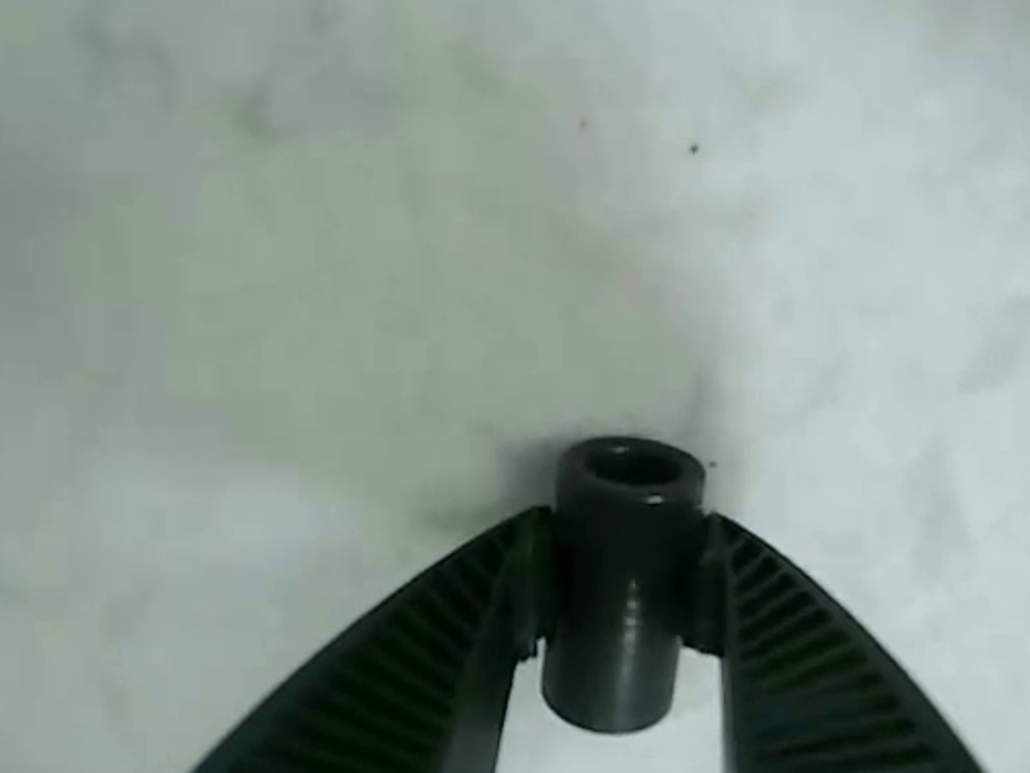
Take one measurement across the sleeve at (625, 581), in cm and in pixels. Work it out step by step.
True span ≈ 4.1 cm
Opposite edges: (615, 732), (636, 438)
Apparent span = √((636 − 615)² + (732 − 438)²) = 295 px
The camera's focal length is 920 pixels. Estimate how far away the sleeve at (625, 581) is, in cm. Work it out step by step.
Distance = focal length × true span ÷ apparent span = 920 × 4.1 ÷ 295 = 12.8 cm
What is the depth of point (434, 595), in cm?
11.0
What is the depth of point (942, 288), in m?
0.13
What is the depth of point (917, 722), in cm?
9.1
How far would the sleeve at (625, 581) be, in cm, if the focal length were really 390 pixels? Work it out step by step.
Distance = focal length × true span ÷ apparent span = 390 × 4.1 ÷ 295 = 5.4 cm
